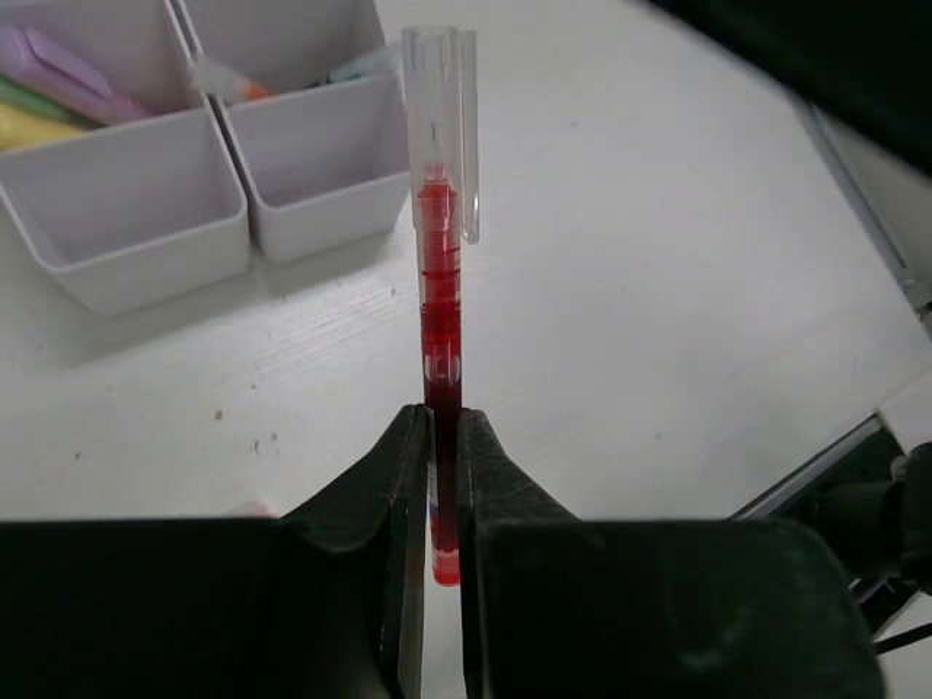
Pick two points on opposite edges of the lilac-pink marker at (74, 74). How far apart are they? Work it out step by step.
Physical size: about 2.2 cm
Endpoints: (61, 102), (82, 60)
Apparent size = sqrt((82 - 61)^2 + (102 - 60)^2) = 47 px
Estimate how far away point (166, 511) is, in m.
0.30
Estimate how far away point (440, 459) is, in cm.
13.7
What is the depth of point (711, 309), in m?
0.45
